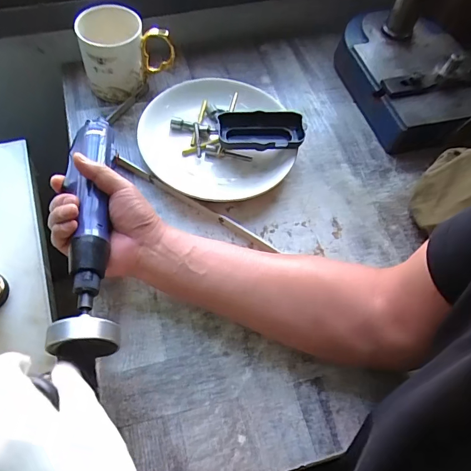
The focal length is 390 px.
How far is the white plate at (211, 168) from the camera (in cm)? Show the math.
Edges: (138, 147), (297, 148)
True size ≈ 20.9 cm
Apparent size = √((297 − 138)² + (148 − 147)²) = 159 px
Depth = focal length × true size ÷ apparent size = 390 × 20.9 ÷ 159 = 51.3 cm
